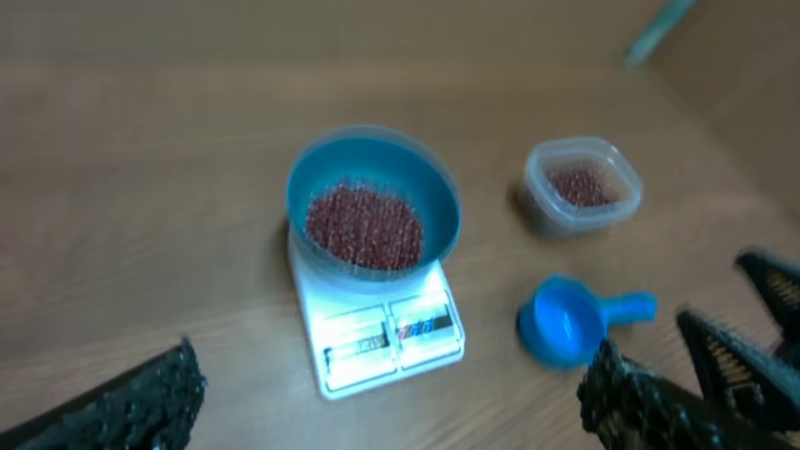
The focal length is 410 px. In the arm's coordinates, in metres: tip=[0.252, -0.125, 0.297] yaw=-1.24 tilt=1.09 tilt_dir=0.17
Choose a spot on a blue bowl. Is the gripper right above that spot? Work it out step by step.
Blue bowl: at (365, 154)
Where the gripper would land: below the image
Gap right in the image ≈ 0.026 m
Gap up in the image ≈ 0.287 m
Image right, in the arm's axes = (cos(yaw), sin(yaw)) = (cos(-1.24), sin(-1.24)) = (0.325, -0.946)
Image up, in the arm's axes = (-sin(yaw), cos(yaw)) = (0.946, 0.325)
Move = gap right × image right + gap up × image up = 0.026 × (0.325, -0.946) + 0.287 × (0.946, 0.325) = (0.280, 0.069) m
Goal = tip + move = (0.252, -0.125) + (0.280, 0.069) = (0.532, -0.056) m
Distance to move = √(0.280² + 0.069²) = 0.288 m
Lined up (within 0.02 m)? 0.288 ≥ 0.02, so no
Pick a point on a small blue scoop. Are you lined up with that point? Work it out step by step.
Small blue scoop: at (565, 319)
Where the gripper would land: below the image
Gap right in the image ≈ 0.287 m
Gap up in the image ≈ 0.155 m
Image right, in the arm's axes = (cos(yaw), sin(yaw)) = (cos(-1.24), sin(-1.24)) = (0.325, -0.946)
Image up, in the arm's axes = (-sin(yaw), cos(yaw)) = (0.946, 0.325)
Move = gap right × image right + gap up × image up = 0.287 × (0.325, -0.946) + 0.155 × (0.946, 0.325) = (0.240, -0.221) m
Goal = tip + move = (0.252, -0.125) + (0.240, -0.221) = (0.492, -0.346) m
Distance to move = √(0.240² + (-0.221)²) = 0.326 m
Lined up (within 0.02 m)? 0.326 ≥ 0.02, so no
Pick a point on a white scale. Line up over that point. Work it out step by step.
White scale: at (384, 330)
Where the gripper would land: below the image
Gap right in the image ≈ 0.068 m
Gap up in the image ≈ 0.117 m
Image right, in the arm's axes = (cos(yaw), sin(yaw)) = (cos(-1.24), sin(-1.24)) = (0.325, -0.946)
Image up, in the arm's axes = (-sin(yaw), cos(yaw)) = (0.946, 0.325)
Move = gap right × image right + gap up × image up = 0.068 × (0.325, -0.946) + 0.117 × (0.946, 0.325) = (0.133, -0.026) m
Goal = tip + move = (0.252, -0.125) + (0.133, -0.026) = (0.385, -0.151) m
Distance to move = √(0.133² + (-0.026)²) = 0.136 m
Lined up before moving (within 0.02 m)? 0.136 ≥ 0.02, so no
